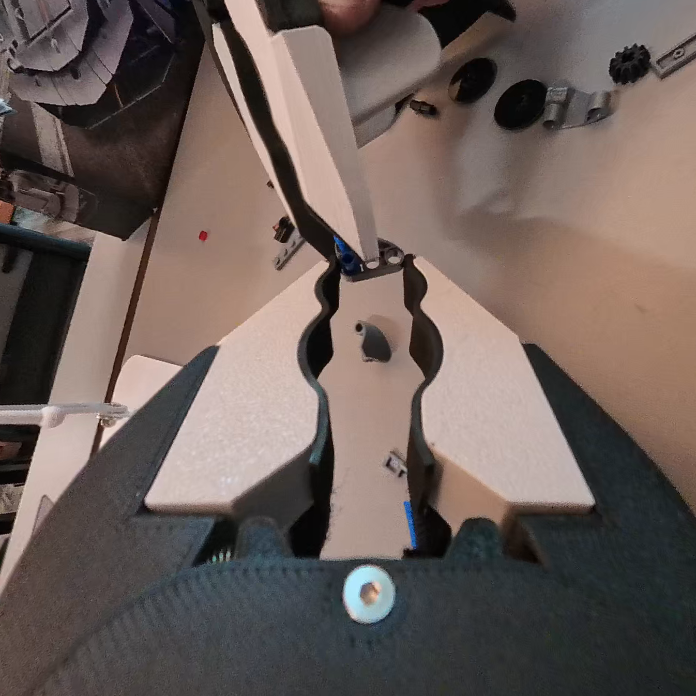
Input: From the camera, how far is the point at (631, 8), in centimeters? Round it. Spell it out.
Output: Fifteen centimetres.
Input: What distance is the point at (481, 387) from the camera at, in centimeters? Round it. Spell it out.
Output: Eight centimetres.
Input: Of the point at (80, 522) and the point at (322, 195), which has the smaller depth?
Output: The point at (80, 522).
Input: Which one is closer to the lens, the point at (6, 507) or the point at (512, 401), in this image?
Output: The point at (512, 401).
Input: Work out how far the point at (322, 56) is from the camera's viewpoint. [centimeters] Round it. Spell it out.
Output: Ten centimetres.
Input: What's the length of the vector from the point at (80, 522) to the point at (512, 401), in centimeters? Round it. Spell it out.
Output: Seven centimetres.
Input: What distance is there between the point at (481, 387) and the point at (322, 195), in centimeters? Round it. Spell it out.
Output: Seven centimetres.
Input: I'm wondering how far the point at (6, 507) is from the point at (631, 8). [centimeters] Round it. Spell it out.
Output: Two hundred forty-eight centimetres.
